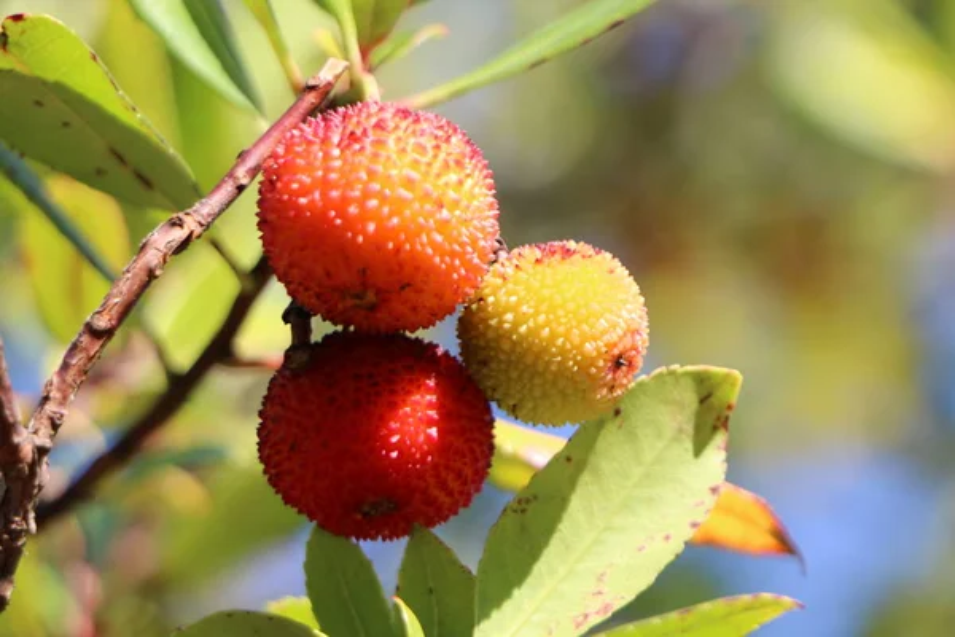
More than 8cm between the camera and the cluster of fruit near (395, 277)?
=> yep
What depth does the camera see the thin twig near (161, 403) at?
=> 18.8cm
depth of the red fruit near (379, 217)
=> 16.2cm
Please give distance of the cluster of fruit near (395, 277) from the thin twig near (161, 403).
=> 3.6cm
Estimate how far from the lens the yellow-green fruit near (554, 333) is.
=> 17.3cm
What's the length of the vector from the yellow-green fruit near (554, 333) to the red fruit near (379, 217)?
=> 2.1cm
